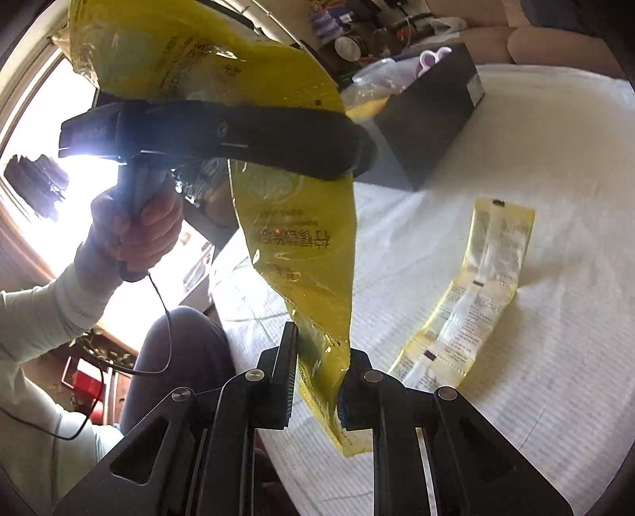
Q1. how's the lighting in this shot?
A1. the window on the left is blown out and very bright, while the rest of the room is dimmer.

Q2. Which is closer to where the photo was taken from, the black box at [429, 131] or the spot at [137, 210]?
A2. Closer: the spot at [137, 210]

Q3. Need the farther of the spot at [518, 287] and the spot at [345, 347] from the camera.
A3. The spot at [518, 287].

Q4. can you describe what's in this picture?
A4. two black gripper jaws reach in from the bottom and hold the lower end of a yellow plastic package, while a person on the left holds a black handheld device with a cord up to it. a smaller clear and yellow packet lies on a white covered table, with a dark open box of items behind it. there's a brown couch at the top and a bright window on the left.

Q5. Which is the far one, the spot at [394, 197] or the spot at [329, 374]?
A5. It would be the spot at [394, 197].

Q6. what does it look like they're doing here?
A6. it looks like a yellow plastic package is being held in the gripper while a person works on it with a black corded handheld device, maybe to seal it.

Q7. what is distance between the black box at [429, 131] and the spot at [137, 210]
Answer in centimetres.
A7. Approximately 35.8 cm.

